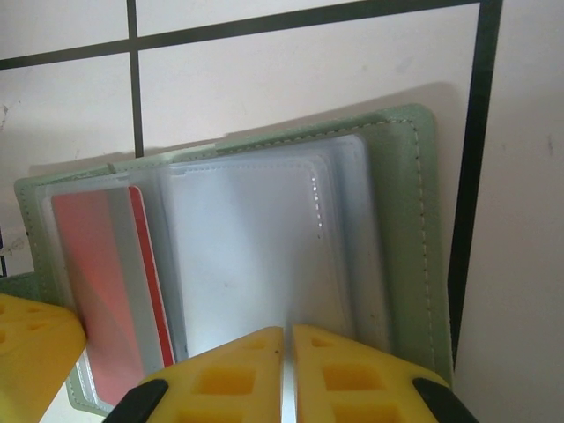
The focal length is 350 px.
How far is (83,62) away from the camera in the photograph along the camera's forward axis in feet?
0.40

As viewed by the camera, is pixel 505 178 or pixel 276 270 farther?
pixel 276 270

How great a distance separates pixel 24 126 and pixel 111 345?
9.7 centimetres

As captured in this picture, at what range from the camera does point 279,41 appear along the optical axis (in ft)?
0.29

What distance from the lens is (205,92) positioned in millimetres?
101

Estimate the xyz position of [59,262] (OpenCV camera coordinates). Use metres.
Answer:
(-0.089, 0.019, 0.138)

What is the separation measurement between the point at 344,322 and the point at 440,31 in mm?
69

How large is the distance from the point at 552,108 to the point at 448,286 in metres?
0.04

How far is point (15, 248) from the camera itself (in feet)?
0.54

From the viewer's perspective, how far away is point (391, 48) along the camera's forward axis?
77 millimetres

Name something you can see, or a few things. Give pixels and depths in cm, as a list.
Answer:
- red card [97,291]: 12.8 cm

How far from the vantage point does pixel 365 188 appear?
8.0cm

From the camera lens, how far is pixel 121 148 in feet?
0.40

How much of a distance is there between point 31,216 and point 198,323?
0.304 feet

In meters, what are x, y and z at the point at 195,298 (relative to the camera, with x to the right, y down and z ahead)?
(-0.026, 0.025, 0.106)

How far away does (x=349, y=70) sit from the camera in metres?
0.08

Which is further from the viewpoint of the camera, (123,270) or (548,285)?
(123,270)

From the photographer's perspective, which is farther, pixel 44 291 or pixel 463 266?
pixel 44 291
